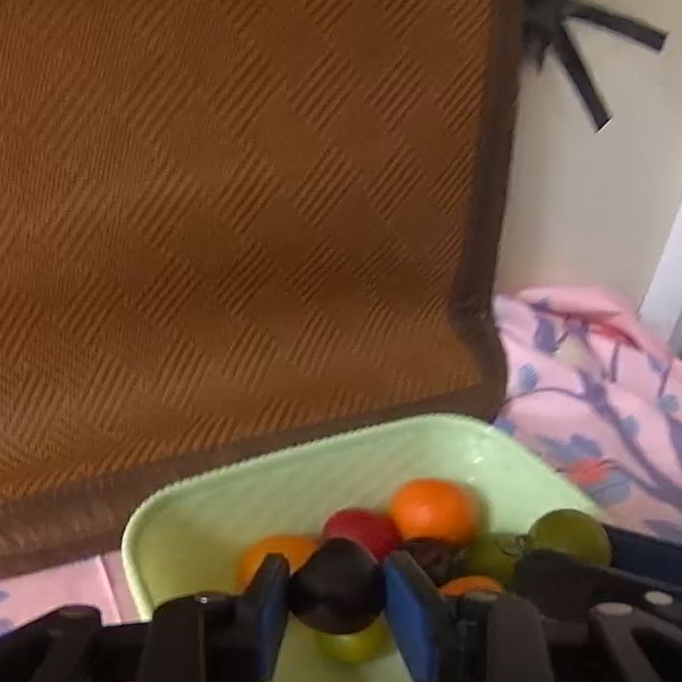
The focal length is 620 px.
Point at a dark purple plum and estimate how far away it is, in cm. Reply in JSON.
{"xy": [334, 589], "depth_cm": 14.1}
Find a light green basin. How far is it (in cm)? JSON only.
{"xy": [198, 518], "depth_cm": 22.0}
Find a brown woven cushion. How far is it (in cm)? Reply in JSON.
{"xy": [133, 188], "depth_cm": 24.9}
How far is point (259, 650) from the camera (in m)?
0.103
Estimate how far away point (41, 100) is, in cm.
20.6
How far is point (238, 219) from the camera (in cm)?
28.1
